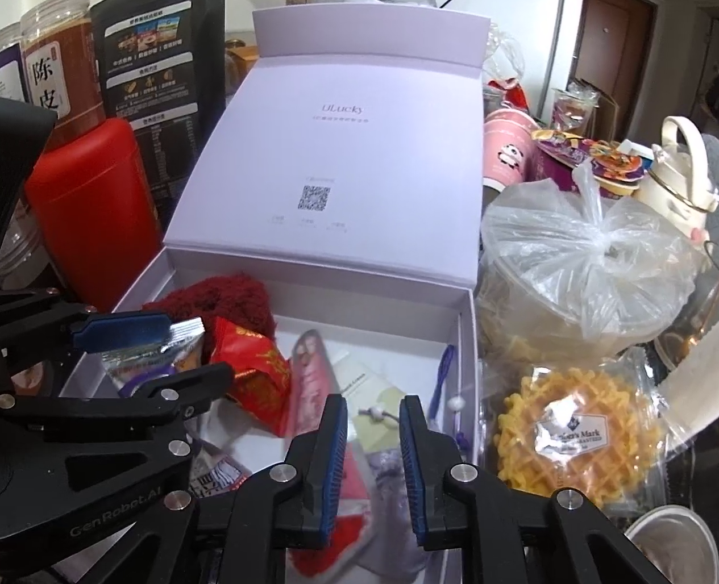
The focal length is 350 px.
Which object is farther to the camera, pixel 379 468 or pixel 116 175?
pixel 116 175

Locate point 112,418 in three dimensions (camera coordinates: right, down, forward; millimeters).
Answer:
(-76, 37, 83)

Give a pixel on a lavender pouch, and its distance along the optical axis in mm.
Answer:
(389, 470), 136 mm

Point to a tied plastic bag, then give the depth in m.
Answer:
[585, 266], 0.166 m

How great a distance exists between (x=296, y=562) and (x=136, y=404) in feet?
0.328

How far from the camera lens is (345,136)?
24.4 cm

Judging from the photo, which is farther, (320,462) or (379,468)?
(379,468)

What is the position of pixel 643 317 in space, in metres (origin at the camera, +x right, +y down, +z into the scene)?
(0.158, 0.011, 0.148)

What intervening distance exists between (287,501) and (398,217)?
183 millimetres

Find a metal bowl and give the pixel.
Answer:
(676, 550)

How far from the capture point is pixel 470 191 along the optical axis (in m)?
0.222

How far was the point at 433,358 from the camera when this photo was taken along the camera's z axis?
9.10 inches

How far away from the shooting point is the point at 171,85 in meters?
0.233

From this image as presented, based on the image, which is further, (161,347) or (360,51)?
(360,51)

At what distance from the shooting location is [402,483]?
129mm

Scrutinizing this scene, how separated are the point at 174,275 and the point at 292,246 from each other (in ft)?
0.342

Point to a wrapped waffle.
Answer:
[573, 430]

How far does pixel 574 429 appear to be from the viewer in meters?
0.147

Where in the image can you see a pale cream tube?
[369,379]

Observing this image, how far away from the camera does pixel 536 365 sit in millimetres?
179

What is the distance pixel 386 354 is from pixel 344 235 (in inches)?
3.30

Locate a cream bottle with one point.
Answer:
(681, 169)

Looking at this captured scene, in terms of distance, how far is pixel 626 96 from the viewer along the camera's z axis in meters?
2.273
